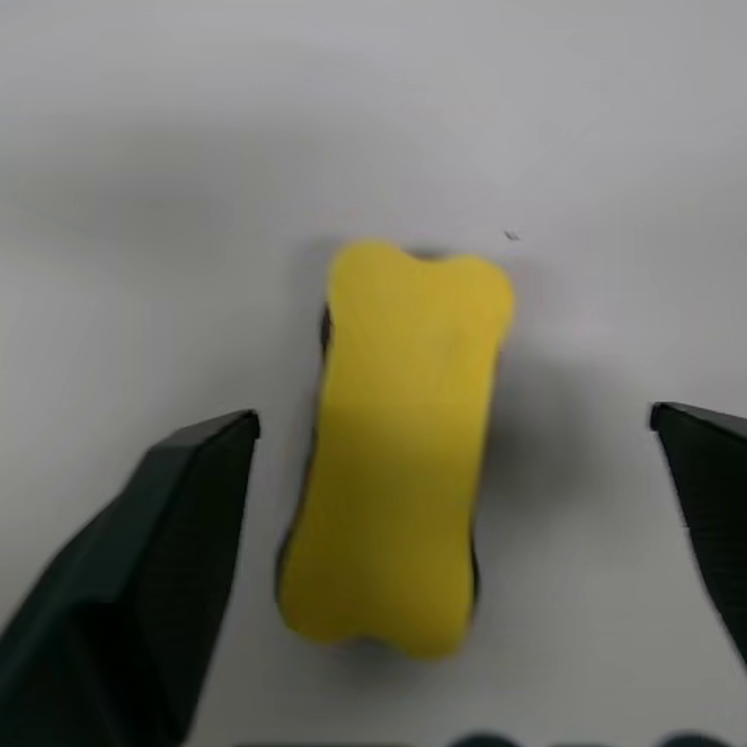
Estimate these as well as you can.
How wide do my fingers need to spread to hold the yellow eraser, in inches? Tell me briefly. 1 inch, roughly.
